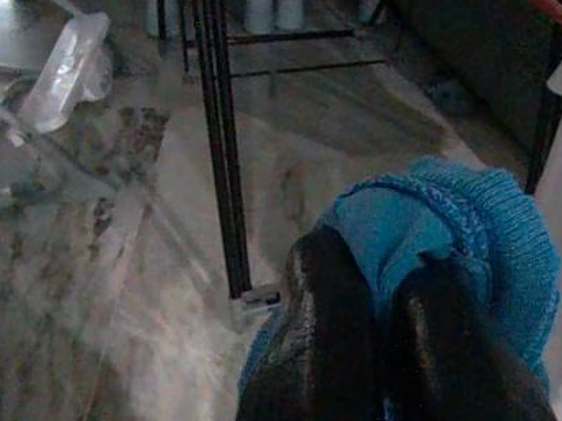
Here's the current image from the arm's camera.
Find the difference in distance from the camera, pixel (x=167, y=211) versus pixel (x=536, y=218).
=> 93.6 centimetres
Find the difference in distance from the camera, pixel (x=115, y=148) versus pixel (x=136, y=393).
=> 32.3 centimetres
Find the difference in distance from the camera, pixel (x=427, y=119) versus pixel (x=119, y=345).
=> 41.8 centimetres
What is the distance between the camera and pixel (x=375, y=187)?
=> 8.8 centimetres
